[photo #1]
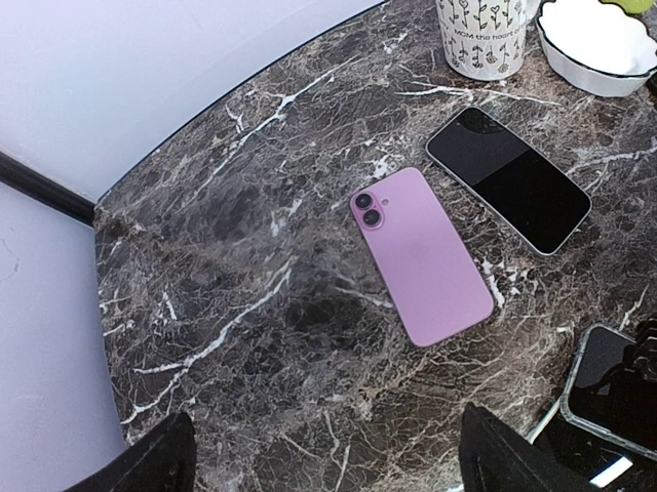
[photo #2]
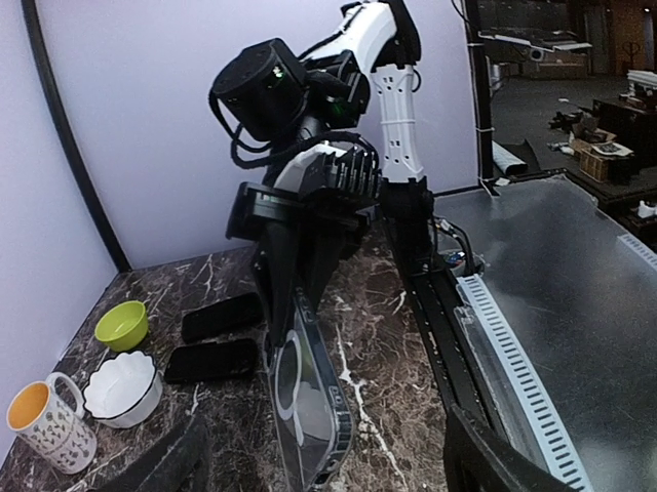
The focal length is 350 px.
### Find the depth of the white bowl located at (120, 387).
18.7 inches

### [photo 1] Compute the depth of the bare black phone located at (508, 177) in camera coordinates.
10.2 inches

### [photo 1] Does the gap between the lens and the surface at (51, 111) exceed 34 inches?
nope

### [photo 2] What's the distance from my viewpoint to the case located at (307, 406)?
6.4 inches

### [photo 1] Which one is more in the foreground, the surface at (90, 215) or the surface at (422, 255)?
the surface at (422, 255)

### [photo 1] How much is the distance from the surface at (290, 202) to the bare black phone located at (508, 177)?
8.0 inches

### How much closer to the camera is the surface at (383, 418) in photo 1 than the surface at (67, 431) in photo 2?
3.6 inches

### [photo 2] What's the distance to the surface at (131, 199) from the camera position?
33.1 inches

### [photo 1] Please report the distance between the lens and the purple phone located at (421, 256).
10.6 inches

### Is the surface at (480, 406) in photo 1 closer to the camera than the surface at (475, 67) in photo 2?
yep

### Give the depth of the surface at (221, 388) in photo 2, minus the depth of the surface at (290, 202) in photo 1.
4.7 inches

